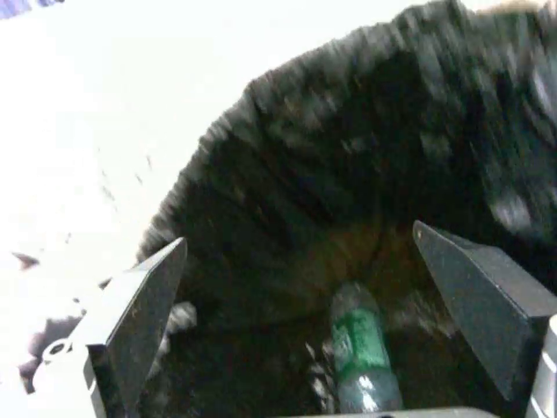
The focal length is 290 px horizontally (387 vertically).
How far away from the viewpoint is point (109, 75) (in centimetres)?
38.6

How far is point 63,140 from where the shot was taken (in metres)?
0.37

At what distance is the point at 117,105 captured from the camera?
39.1 cm

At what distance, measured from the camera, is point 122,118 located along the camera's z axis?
394 mm

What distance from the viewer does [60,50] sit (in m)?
0.37

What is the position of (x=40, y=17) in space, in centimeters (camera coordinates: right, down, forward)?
(-30.5, -18.2, 36.5)

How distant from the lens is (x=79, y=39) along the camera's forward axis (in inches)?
14.76

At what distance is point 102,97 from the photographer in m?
0.39

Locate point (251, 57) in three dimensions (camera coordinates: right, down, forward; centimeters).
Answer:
(-4.3, -18.0, 46.1)

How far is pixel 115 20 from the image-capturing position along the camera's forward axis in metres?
0.39

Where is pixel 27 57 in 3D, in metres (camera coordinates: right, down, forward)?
(-0.314, -0.139, 0.355)

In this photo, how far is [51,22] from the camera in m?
0.37

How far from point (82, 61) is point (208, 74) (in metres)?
0.16
